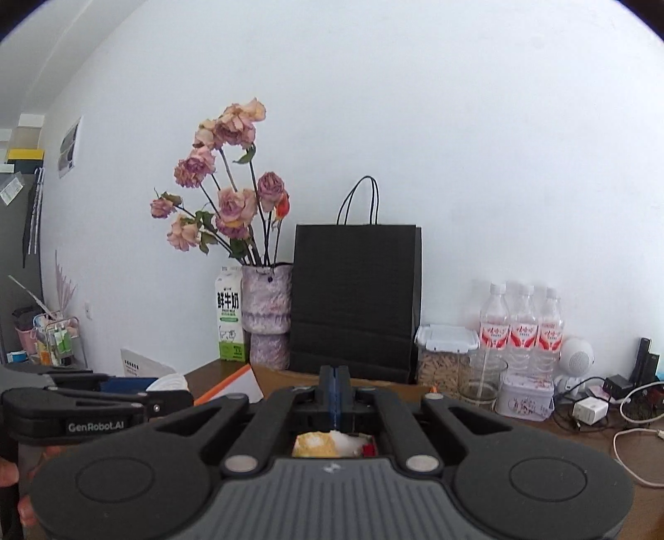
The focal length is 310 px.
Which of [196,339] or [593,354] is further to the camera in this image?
[196,339]

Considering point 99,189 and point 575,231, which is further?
point 99,189

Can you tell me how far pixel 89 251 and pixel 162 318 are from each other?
0.735 m

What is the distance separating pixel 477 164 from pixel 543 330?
36.8 cm

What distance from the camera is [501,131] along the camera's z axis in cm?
51.8

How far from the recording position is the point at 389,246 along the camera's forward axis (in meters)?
0.542

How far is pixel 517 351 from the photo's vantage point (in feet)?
1.741

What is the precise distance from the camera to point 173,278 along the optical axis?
3.086 ft

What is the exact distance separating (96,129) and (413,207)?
5.585 feet

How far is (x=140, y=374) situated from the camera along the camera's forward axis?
1118 mm

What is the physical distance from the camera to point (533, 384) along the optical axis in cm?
46.4

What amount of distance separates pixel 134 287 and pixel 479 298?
3.930 feet

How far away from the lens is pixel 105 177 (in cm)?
107.7

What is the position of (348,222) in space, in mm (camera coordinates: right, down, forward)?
(33, -174, 683)

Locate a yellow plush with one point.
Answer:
(315, 446)

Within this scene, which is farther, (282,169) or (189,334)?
(189,334)

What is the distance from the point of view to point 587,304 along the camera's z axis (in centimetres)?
50.1

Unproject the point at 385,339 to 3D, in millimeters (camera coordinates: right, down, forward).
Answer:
(97, 74, 569)
